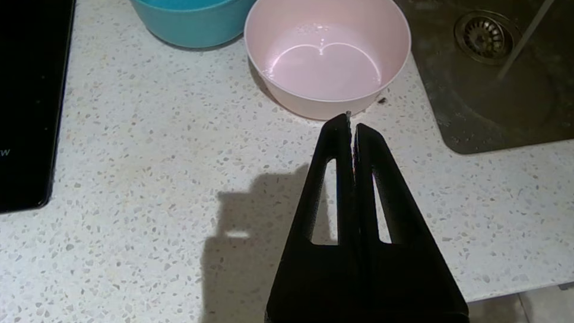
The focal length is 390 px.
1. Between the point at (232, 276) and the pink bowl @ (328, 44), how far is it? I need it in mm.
They're about 200 mm apart.
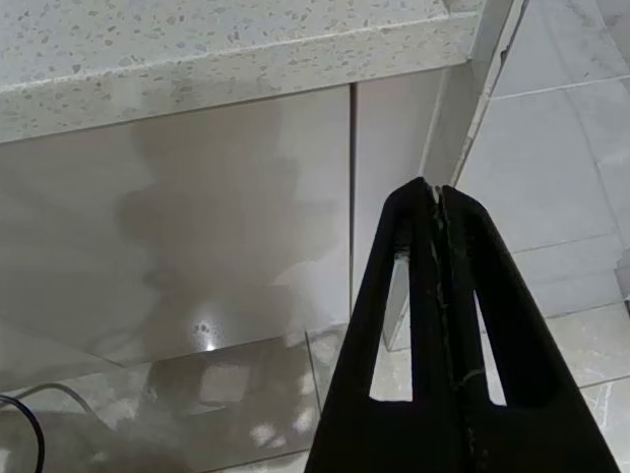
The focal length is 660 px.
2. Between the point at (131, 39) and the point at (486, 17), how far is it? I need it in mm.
They're about 158 mm apart.
